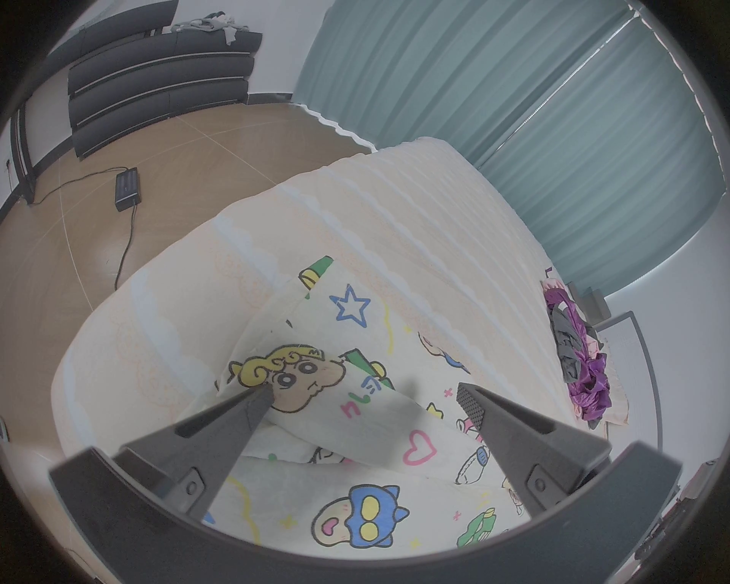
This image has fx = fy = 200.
i need the depth for the spot at pixel 497,323
(A) 9.2 inches
(B) 5.6 inches
(C) 15.1 inches
(A)
i need the depth for the spot at pixel 398,388
(A) 7.4 inches
(B) 4.7 inches
(B)
i need the depth for the spot at pixel 295,372
(A) 11.5 inches
(B) 19.9 inches
(C) 3.9 inches
(D) 6.7 inches
(C)
i need the depth for the spot at pixel 491,332
(A) 30.1 inches
(B) 16.0 inches
(C) 8.5 inches
(D) 56.4 inches
(C)
i need the depth for the spot at pixel 448,311
(A) 4.4 inches
(B) 7.7 inches
(C) 2.5 inches
(D) 13.5 inches
(B)
